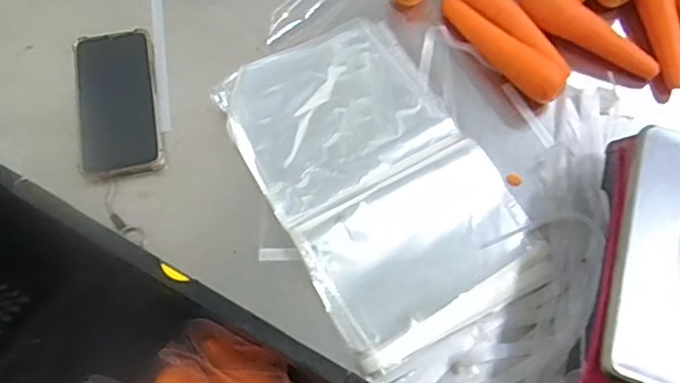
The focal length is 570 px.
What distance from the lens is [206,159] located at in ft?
1.86

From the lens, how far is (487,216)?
54.3 centimetres

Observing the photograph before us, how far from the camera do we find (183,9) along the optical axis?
25.50 inches

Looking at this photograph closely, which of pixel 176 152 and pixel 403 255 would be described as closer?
pixel 403 255

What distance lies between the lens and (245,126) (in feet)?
1.86

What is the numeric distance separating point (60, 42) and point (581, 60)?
568 mm

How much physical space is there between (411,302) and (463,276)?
56 mm

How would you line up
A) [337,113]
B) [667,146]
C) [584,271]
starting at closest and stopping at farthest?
[667,146], [584,271], [337,113]

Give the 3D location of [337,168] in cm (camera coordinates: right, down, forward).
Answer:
(-0.3, -2.3, 56.0)

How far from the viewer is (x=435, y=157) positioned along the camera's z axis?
22.28 inches

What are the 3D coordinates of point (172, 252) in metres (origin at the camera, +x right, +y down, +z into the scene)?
(-0.156, 0.057, 0.530)

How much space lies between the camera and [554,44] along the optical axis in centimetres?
62.1

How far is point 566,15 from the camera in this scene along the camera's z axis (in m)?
0.65

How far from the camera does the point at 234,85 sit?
0.59m

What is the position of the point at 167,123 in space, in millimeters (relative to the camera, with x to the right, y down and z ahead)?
(-175, -69, 582)

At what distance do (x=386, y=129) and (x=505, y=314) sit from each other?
215 millimetres

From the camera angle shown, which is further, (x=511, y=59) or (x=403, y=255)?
(x=511, y=59)

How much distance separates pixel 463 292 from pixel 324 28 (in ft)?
1.09

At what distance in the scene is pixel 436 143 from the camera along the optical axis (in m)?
0.59

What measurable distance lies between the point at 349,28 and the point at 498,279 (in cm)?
32.4

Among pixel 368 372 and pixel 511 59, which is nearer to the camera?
pixel 368 372

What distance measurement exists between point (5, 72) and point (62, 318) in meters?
0.27

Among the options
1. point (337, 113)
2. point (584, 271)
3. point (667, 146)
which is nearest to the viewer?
point (667, 146)
